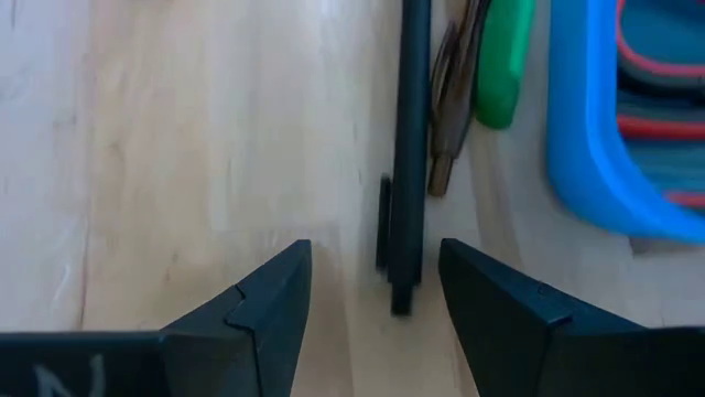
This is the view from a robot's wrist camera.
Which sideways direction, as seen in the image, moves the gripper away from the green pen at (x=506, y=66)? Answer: left
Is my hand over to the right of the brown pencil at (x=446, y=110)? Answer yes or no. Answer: no
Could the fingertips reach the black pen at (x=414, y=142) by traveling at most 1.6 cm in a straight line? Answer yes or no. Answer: no
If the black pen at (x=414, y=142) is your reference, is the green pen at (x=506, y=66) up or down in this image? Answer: up
